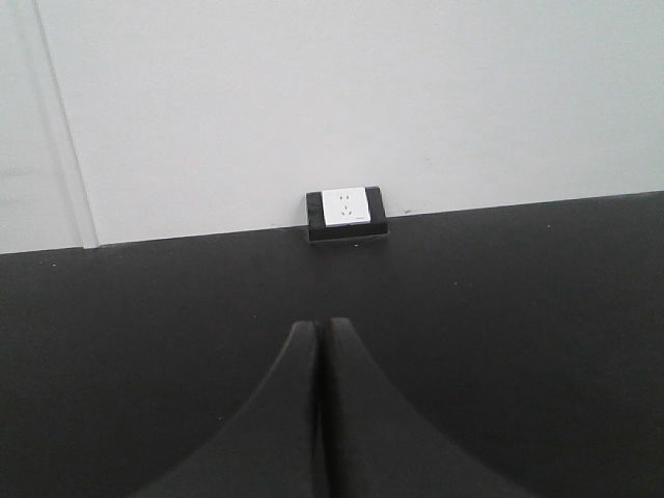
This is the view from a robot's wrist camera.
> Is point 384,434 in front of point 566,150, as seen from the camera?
Yes.
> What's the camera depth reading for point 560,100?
96.4 cm.
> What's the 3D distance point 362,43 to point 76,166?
56.3 cm.
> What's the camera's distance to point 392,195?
102.0 cm.
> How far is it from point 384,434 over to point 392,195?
96.2 cm.
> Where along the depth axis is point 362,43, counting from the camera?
90.9 cm.
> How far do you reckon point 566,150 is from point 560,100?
10.2 cm.
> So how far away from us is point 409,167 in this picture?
100.0 cm.
